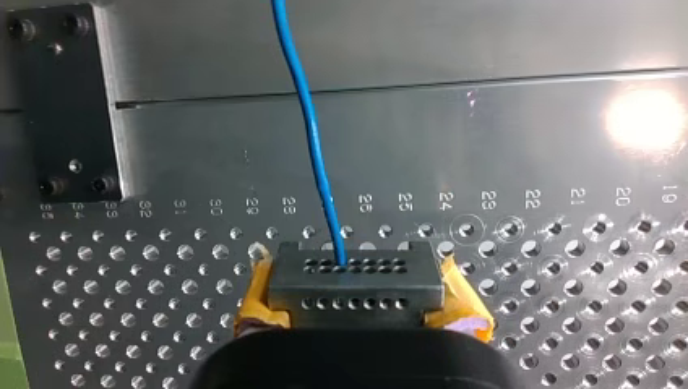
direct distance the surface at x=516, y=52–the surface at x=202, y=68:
15.0 cm
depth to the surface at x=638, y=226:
23.0 cm
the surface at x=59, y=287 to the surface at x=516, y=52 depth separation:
6.3 cm
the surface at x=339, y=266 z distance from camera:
13.3 cm
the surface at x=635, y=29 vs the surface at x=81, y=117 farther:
the surface at x=81, y=117
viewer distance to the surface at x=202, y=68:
24.4 cm
